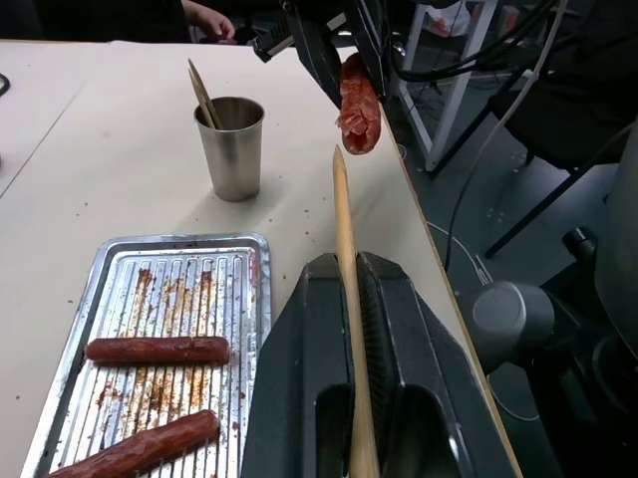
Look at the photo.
**Locate the hanging sausage with one point.**
(359, 105)

**Compared with point (218, 170), is point (203, 308) farther from the camera? Yes or no?**
No

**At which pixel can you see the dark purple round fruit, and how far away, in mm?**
Not visible

